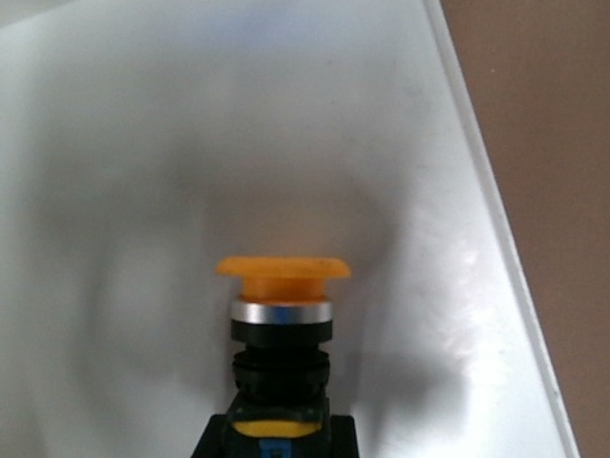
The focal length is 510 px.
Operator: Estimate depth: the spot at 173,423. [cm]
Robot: Around 17.1 cm
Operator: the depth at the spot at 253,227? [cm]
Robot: Around 16.9 cm
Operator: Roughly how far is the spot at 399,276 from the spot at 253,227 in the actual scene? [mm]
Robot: Around 50 mm
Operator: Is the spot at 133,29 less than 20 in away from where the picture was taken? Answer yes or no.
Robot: Yes
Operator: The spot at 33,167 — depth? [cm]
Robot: Around 17.9 cm
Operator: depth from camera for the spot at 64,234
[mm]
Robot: Around 177 mm
